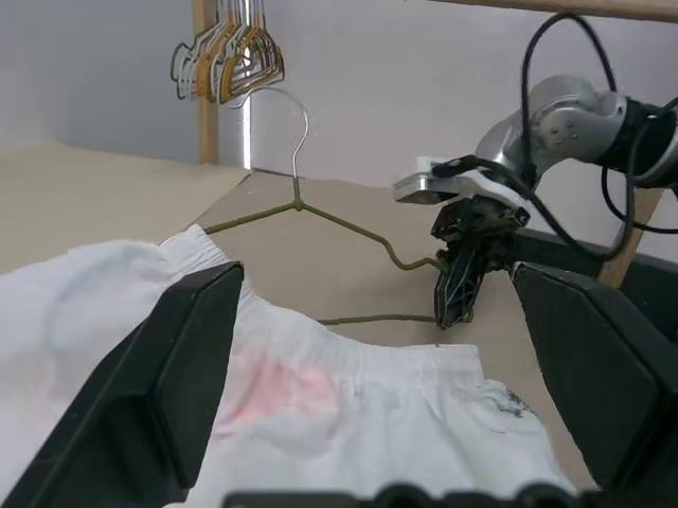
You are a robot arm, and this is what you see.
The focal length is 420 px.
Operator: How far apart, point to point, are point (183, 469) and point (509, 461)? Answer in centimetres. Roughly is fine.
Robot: About 23 cm
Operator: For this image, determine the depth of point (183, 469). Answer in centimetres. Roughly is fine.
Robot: About 7 cm
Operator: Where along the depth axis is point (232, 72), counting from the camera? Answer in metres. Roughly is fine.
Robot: About 0.63 m
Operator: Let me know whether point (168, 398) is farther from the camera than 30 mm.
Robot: Yes
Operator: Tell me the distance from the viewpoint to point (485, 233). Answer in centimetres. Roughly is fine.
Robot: About 36 cm
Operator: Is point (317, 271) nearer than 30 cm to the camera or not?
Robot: No
